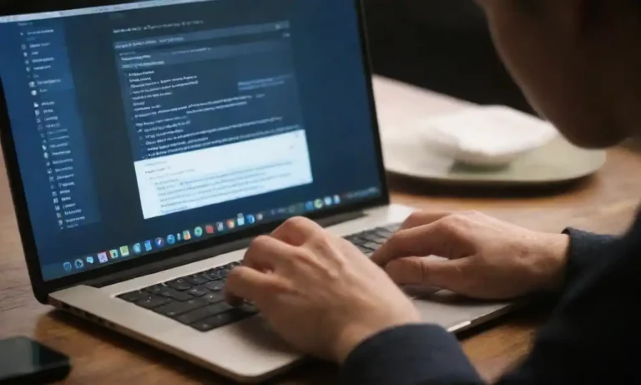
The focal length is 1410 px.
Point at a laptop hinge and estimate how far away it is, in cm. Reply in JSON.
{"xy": [201, 254], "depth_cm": 124.7}
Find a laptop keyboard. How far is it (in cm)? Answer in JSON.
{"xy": [210, 285], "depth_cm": 117.0}
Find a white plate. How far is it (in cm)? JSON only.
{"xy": [446, 169], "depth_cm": 147.8}
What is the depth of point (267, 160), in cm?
129.6
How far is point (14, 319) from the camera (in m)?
1.155
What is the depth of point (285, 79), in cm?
130.9
